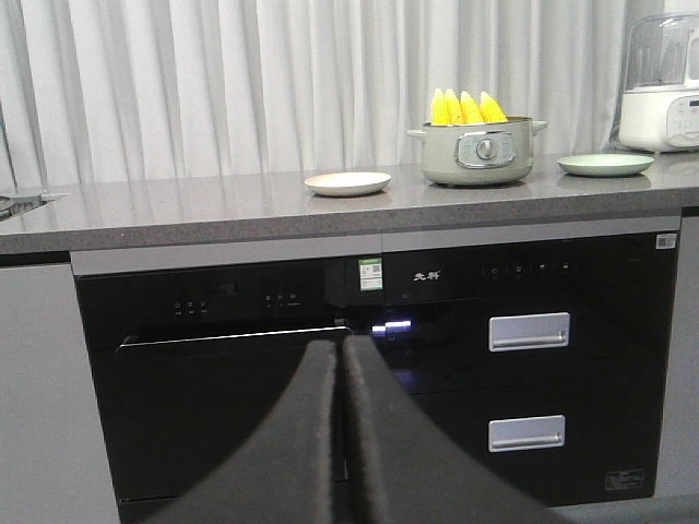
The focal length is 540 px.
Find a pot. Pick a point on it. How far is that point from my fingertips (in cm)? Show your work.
Where the fingertips would meet: pixel (338, 376), depth ≈ 12.0 cm
Pot: pixel (470, 153), depth ≈ 111.6 cm
Forward = object depth − fingertip depth = 111.6 − 12.0 = 99.6 cm
Right of the fingertips ≈ 27.1 cm
Down from the fingertips ≈ -20.7 cm
Straight-line distance = √(forward² + right² + down²) = √(99.6² + 27.1² + (-20.7)²) = 105.3 cm
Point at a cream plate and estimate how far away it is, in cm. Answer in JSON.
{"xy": [321, 182], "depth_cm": 127.0}
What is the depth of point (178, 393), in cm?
110.1
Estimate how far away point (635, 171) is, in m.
1.221
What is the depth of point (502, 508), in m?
0.062
